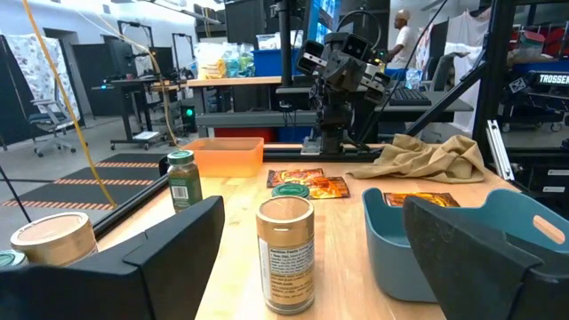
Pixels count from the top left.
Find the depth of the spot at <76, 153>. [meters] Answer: 4.098 meters
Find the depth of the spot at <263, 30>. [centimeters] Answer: 274.7 centimeters
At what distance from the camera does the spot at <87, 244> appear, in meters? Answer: 0.276 meters
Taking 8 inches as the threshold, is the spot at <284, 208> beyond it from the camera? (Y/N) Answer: Y
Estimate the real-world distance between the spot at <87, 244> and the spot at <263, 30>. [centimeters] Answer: 281.2 centimeters
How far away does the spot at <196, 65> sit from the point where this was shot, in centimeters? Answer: 240.8 centimeters
